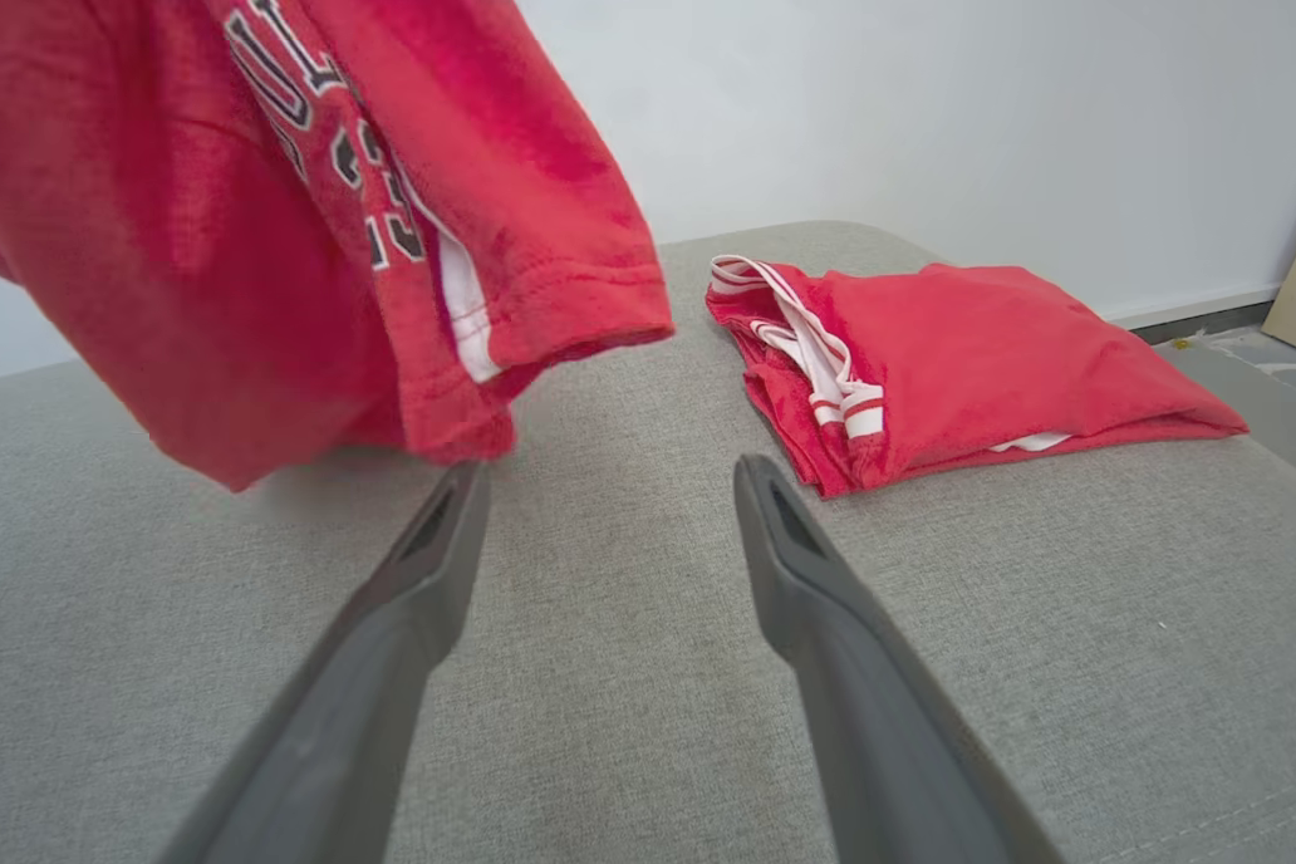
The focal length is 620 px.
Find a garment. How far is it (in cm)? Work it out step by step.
Pixel: (941, 369)
Edge pixels: (744, 375), (1210, 393)
Apparent span = sqrt((1210 - 744)**2 + (393 - 375)**2) = 466 px
Physical span ~ 20.4 cm
Depth = focal length * physical span / apparent span = 620 * 20.4 / 466 = 27.1 cm
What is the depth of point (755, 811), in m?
0.17
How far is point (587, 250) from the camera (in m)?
0.15
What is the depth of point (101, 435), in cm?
33.2
